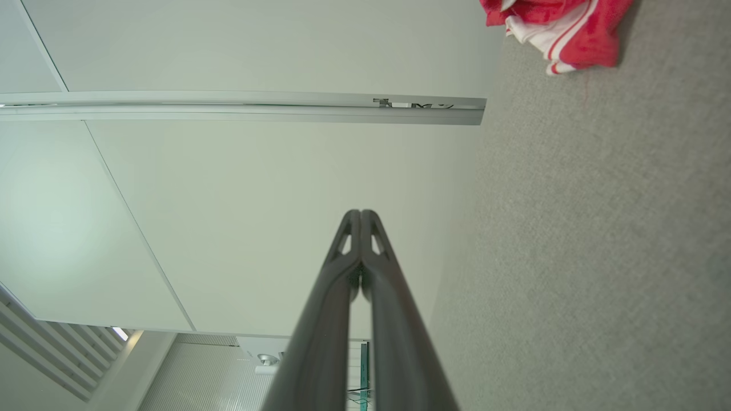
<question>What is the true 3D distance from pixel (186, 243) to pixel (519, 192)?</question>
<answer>approximately 103 centimetres</answer>
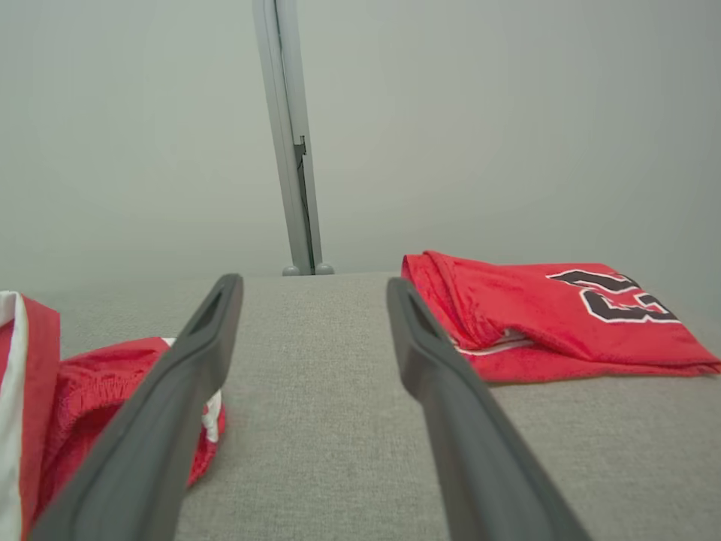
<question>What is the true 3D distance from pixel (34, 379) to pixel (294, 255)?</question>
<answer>approximately 61 centimetres</answer>
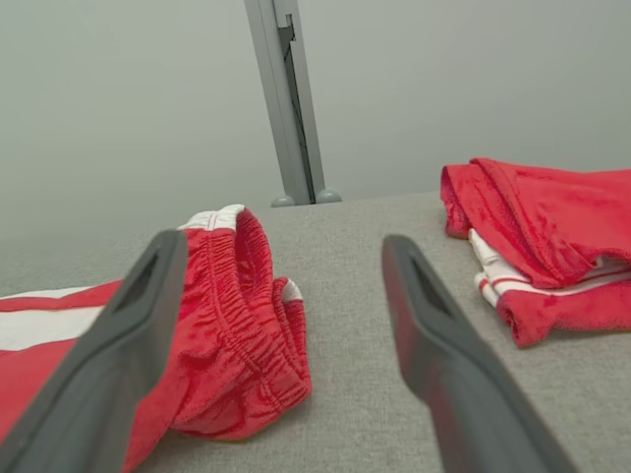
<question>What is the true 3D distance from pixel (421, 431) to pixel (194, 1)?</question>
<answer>approximately 62 centimetres</answer>
